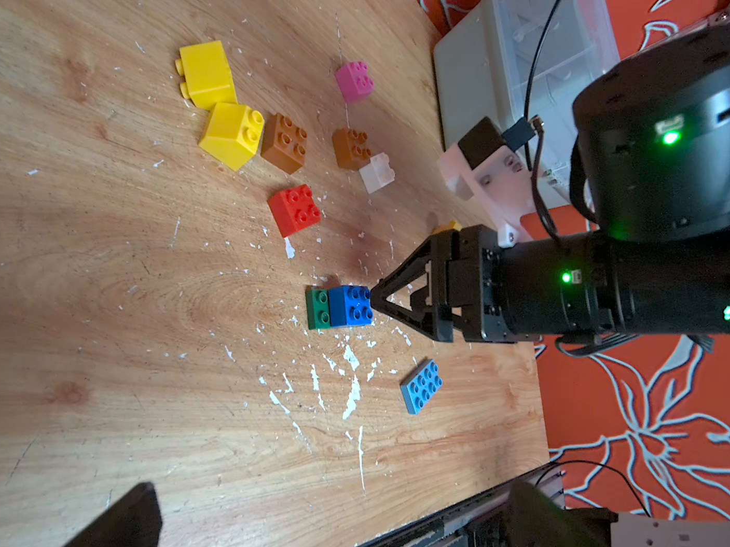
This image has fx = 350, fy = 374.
When the gripper slides sideways to push the blue brick near <419, 387>, which side of the gripper leads, right or left, from the camera's view?
=> right
Cutting away the image from the top down, is the blue brick near <419, 387> gone before the pink brick near <353, 79>?
=> no
